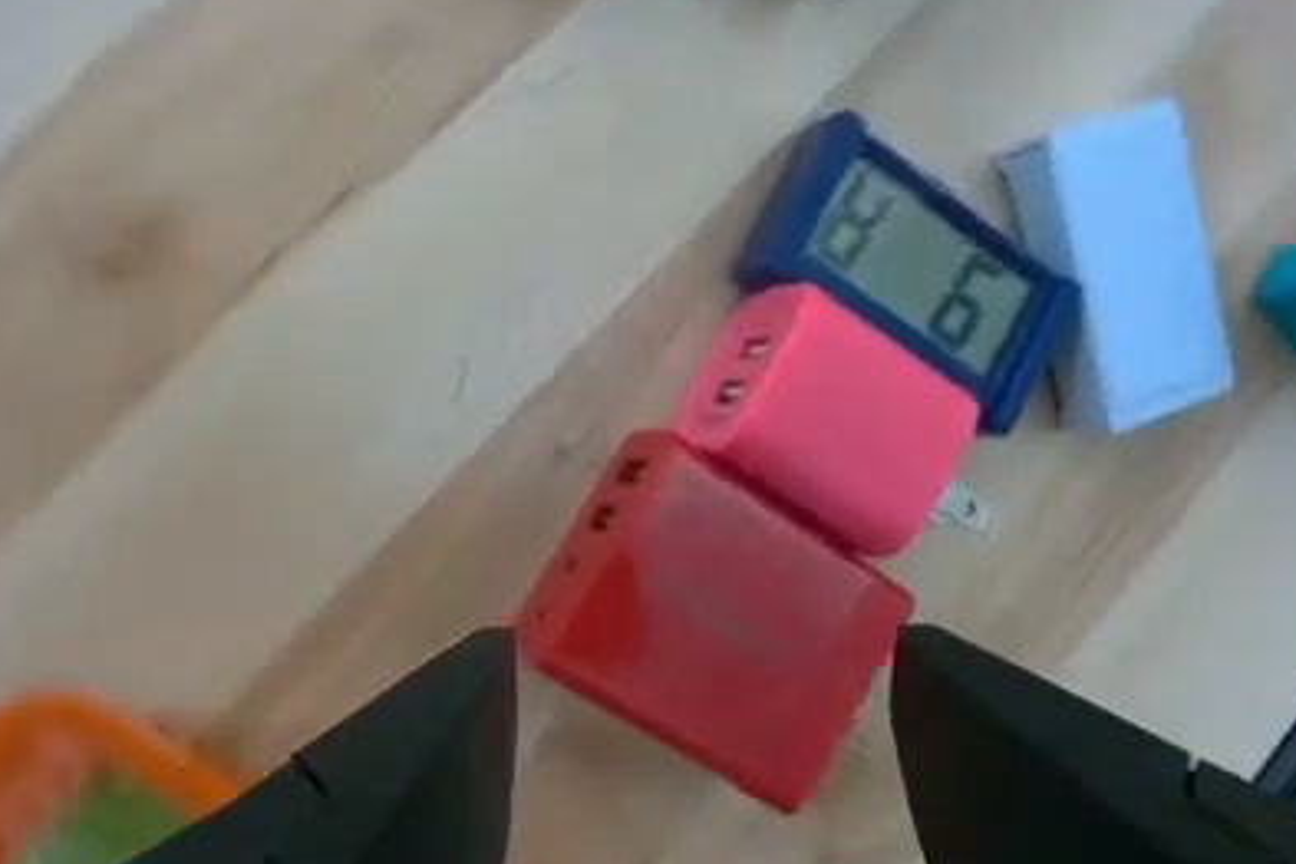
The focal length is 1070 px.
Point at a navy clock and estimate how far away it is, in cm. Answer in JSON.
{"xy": [865, 235], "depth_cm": 19.4}
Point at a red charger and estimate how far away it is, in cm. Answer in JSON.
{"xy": [816, 407], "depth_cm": 17.2}
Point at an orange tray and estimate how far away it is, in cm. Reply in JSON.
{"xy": [54, 737], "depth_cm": 16.3}
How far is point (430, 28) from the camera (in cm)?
17.7
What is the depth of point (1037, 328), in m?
0.20
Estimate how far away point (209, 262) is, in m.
0.17
